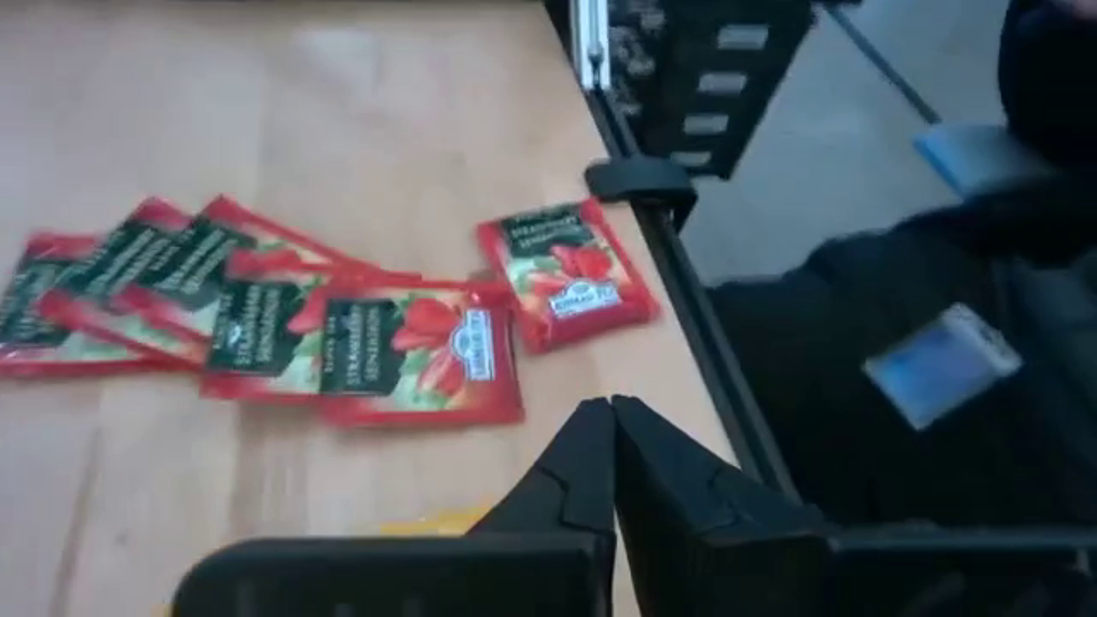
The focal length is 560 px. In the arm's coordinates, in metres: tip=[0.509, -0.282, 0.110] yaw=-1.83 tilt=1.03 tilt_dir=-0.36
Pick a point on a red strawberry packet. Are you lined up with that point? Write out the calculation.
Red strawberry packet: pixel (554, 249)
Spot straight below the gripper: (535, 556)
Gap right in the image ≈ 0.005 m
Gap up in the image ≈ 0.136 m
Image right, in the arm's axes = (cos(yaw), sin(yaw)) = (cos(-1.83), sin(-1.83)) = (-0.256, -0.967)
Image up, in the arm's axes = (-sin(yaw), cos(yaw)) = (0.967, -0.256)
Move = gap right × image right + gap up × image up = 0.005 × (-0.256, -0.967) + 0.136 × (0.967, -0.256) = (0.130, -0.040) m
New position = tip + move = (0.509, -0.282) + (0.130, -0.040) = (0.639, -0.322) m
Distance to move = √(0.130² + (-0.040)²) = 0.136 m
Lined up (within 0.02 m)? 0.136 ≥ 0.02, so no
